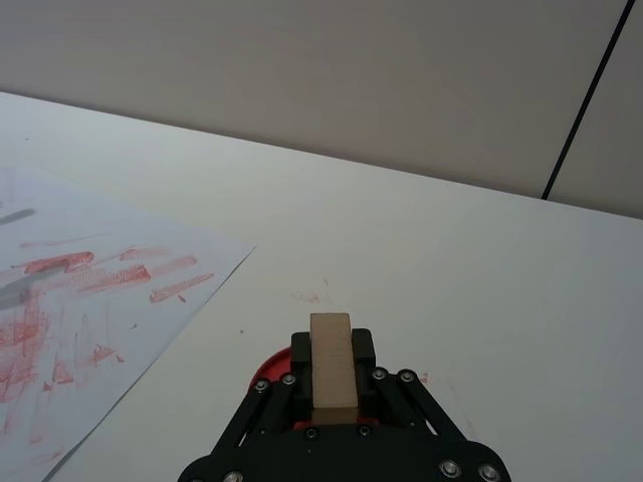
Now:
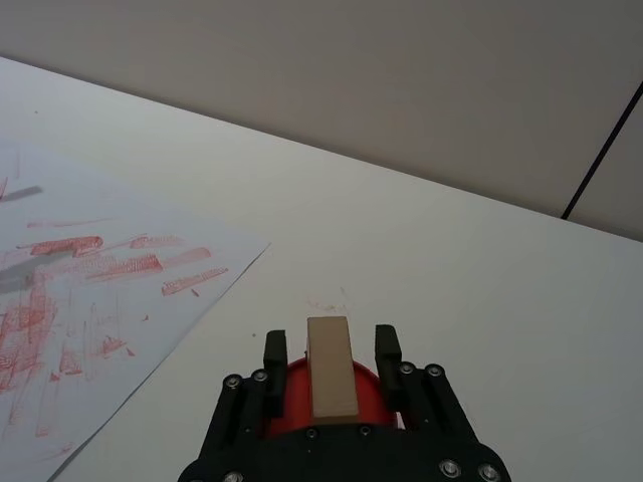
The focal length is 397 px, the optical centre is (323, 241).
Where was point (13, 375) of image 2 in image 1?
[8, 387]
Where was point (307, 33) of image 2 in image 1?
[282, 41]
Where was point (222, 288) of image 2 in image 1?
[208, 293]
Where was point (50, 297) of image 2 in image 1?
[43, 312]
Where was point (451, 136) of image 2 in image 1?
[430, 129]
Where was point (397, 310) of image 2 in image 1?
[380, 308]
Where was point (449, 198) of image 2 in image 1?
[432, 190]
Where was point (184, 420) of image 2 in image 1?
[171, 419]
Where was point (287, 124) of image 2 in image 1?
[271, 130]
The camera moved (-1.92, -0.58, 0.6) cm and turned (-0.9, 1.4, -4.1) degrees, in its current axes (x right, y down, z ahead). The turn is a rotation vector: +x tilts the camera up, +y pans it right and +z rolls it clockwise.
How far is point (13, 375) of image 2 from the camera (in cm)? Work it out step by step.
Same point in image 1: (8, 387)
Lens distortion: small
Without the rotation = (8, 387) rotated by (0.9, -1.4, 4.1) degrees = (-16, 359)
Parallax in x = -16 - 13 = -29 px
Pixels from centre = -16 - 323 = -339 px
Depth = (focal length · move right - pixels from centre · move ahead) / parallax = (397 · (-1.92) - (-339) · 0.6) / (-29) = (-762.24 - (-203.4)) / (-29) = -558.84 / (-29) = 19.3 cm
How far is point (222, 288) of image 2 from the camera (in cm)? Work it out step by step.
Same point in image 1: (208, 293)
Lens distortion: small
Without the rotation = (208, 293) rotated by (0.9, -1.4, 4.1) degrees = (194, 278)
Parallax in x = 194 - 222 = -28 px
Pixels from centre = 194 - 323 = -129 px
Depth = (focal length · move right - pixels from centre · move ahead) / parallax = (397 · (-1.92) - (-129) · 0.6) / (-28) = (-762.24 - (-77.4)) / (-28) = -684.84 / (-28) = 24.5 cm
